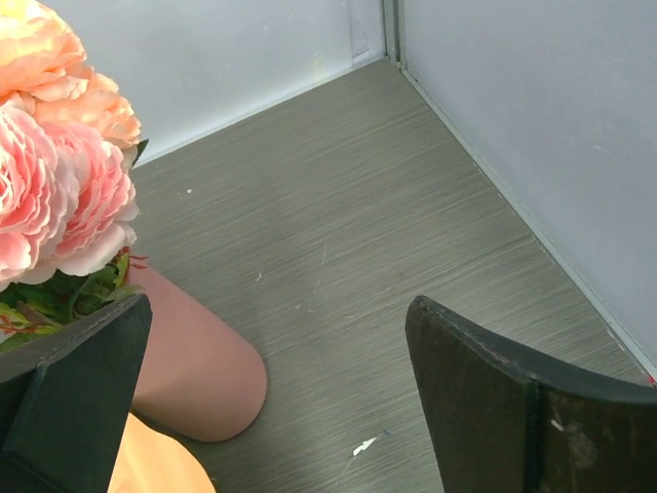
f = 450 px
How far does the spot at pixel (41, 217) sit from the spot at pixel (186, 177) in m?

0.584

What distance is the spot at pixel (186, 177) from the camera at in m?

0.710

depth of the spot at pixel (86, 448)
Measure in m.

0.098

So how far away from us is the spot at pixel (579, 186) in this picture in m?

0.484

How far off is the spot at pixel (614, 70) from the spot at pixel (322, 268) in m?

0.353

